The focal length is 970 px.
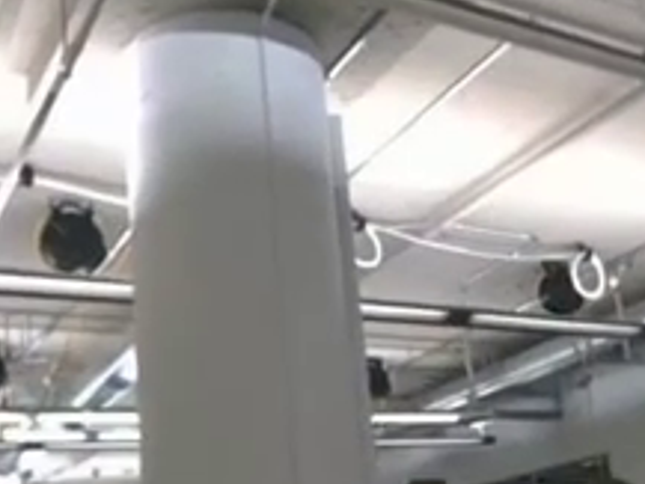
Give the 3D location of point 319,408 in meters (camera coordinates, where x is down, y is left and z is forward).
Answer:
(0.494, 0.003, 2.830)

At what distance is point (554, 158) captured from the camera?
4.16m

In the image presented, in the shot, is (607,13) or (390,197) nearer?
(607,13)

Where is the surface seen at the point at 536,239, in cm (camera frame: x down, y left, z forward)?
(-1.4, -111.6, 491.5)

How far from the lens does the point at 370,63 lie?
348.6 centimetres

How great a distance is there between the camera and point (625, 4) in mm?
3115

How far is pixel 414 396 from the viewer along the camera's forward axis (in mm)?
5588

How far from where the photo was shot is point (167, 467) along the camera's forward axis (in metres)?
2.81

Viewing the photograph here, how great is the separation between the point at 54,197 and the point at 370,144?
130.8 centimetres

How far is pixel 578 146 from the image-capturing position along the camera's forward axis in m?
4.11

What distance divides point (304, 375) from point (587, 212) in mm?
2356

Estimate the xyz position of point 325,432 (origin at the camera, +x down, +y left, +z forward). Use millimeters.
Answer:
(559, -14, 2801)

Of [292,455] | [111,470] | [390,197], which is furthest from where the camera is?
[111,470]

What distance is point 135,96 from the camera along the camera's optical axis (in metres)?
3.35

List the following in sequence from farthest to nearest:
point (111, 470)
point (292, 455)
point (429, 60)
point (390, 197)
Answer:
1. point (111, 470)
2. point (390, 197)
3. point (429, 60)
4. point (292, 455)

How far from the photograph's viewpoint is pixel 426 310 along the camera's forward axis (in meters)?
4.66

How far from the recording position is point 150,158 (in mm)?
3147

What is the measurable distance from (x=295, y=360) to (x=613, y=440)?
3.08m

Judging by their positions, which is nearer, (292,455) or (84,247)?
(292,455)

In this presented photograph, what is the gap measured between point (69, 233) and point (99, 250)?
0.454 feet

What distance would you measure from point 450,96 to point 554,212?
1213 mm

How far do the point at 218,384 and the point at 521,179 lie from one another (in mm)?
2077

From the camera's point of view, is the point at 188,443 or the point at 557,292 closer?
the point at 188,443
